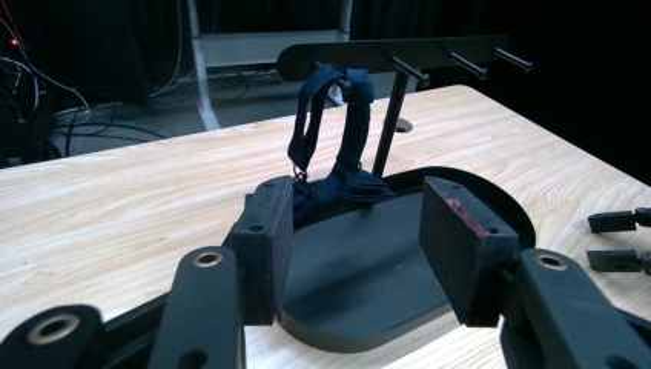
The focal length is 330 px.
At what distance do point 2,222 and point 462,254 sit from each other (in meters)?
0.430

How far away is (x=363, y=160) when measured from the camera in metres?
0.463

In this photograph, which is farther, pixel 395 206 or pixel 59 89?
pixel 59 89

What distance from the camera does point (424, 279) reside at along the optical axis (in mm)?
323

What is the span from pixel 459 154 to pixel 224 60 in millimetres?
1409

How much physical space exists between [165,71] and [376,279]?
191.8 centimetres

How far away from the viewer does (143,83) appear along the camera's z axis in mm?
1393

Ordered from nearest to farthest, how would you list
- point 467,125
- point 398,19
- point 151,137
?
point 467,125 < point 151,137 < point 398,19

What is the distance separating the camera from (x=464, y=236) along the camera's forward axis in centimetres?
7.8

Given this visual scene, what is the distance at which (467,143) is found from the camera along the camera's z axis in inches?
20.59

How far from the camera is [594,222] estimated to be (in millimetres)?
389

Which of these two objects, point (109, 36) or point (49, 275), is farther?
point (109, 36)

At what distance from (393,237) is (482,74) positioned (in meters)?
0.181

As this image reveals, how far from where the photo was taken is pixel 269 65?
208.3cm

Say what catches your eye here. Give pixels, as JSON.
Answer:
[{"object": "little metal clasp", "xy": [301, 176]}]

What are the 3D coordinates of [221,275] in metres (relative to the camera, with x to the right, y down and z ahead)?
(-0.019, 0.017, 0.062)

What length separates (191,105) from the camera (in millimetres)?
1785

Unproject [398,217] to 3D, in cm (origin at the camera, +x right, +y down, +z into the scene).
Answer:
(8.3, 3.7, 38.2)
